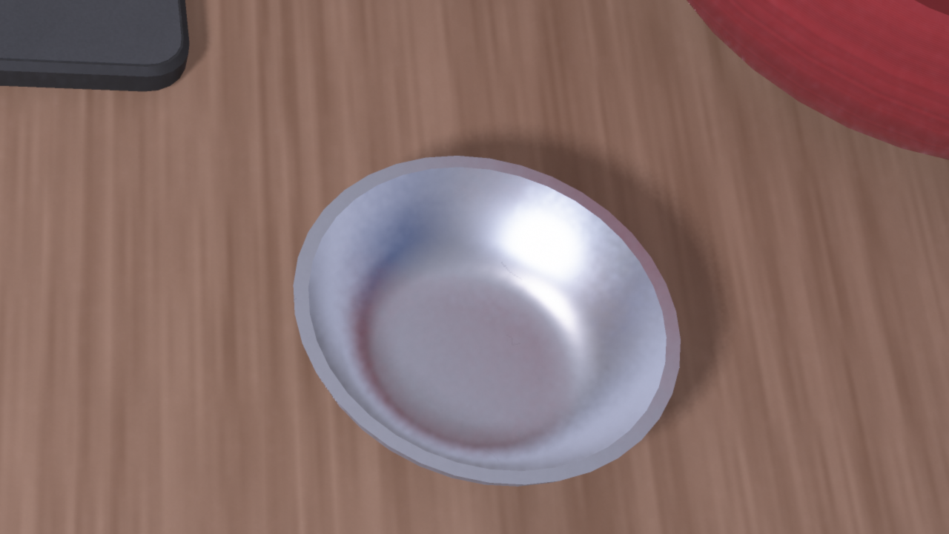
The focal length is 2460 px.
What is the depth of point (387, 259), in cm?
50.8
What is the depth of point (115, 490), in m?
0.470
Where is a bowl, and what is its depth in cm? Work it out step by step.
Position in the image: (486, 320)
Opposite edges: (300, 253), (672, 389)
Size in the image = √((672 − 300)² + (389 − 253)²) = 396 px
Actual size ≈ 7.9 cm
Distance = focal length × actual size / size in the image = 2460 × 7.9 / 396 = 49.1 cm
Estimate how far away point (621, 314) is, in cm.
50.8
